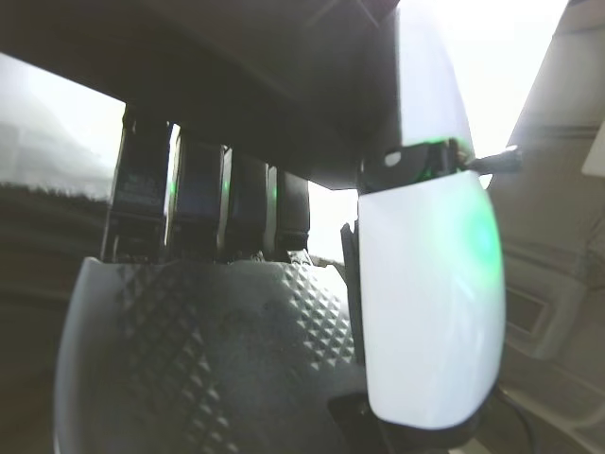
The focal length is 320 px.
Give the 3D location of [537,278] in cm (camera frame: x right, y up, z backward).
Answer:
(110.8, -14.3, -152.6)

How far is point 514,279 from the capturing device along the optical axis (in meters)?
1.570

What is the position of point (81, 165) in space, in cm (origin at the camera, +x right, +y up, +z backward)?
(-27.1, 10.0, -36.3)

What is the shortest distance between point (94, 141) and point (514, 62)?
28.93 inches

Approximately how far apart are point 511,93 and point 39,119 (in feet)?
2.553

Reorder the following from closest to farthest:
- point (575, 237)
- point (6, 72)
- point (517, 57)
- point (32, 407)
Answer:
point (6, 72)
point (32, 407)
point (517, 57)
point (575, 237)

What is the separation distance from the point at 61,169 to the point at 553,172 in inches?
76.63

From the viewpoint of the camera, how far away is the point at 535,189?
1.579 metres

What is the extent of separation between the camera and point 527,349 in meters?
1.490

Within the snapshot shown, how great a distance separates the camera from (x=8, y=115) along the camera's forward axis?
306mm

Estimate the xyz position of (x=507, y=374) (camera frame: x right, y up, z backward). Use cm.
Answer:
(99.8, -63.8, -158.6)

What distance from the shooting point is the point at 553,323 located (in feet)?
4.778

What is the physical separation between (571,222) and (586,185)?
0.193m

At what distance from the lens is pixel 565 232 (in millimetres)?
1501

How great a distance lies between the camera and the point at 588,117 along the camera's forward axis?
1516 mm

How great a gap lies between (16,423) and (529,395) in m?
1.919

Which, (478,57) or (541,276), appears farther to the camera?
(541,276)

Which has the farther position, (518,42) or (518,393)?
(518,393)

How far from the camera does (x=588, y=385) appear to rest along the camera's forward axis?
1.441 metres

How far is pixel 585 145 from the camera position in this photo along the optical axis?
150.7 cm

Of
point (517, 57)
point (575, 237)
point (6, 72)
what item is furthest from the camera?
point (575, 237)

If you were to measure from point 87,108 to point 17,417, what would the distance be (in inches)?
16.89

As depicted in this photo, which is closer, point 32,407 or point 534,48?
point 32,407
